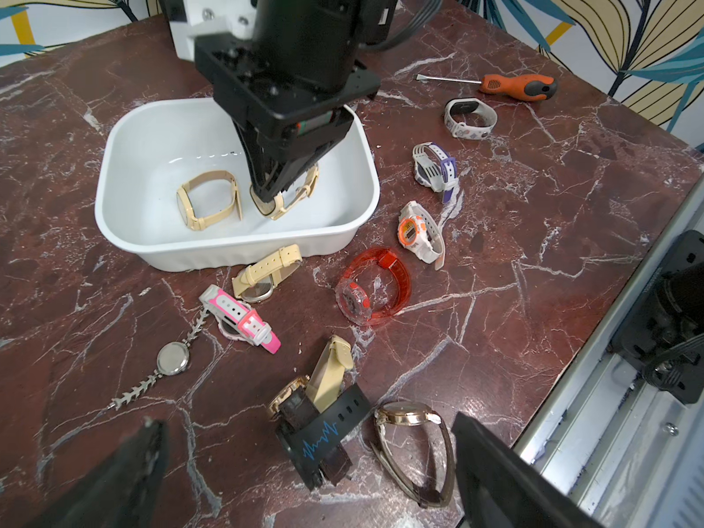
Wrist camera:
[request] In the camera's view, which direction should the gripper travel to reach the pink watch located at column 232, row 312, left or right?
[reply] left
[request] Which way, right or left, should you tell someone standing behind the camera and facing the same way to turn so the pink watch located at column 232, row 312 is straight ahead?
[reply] left
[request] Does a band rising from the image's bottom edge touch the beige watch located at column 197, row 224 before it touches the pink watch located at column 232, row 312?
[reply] no
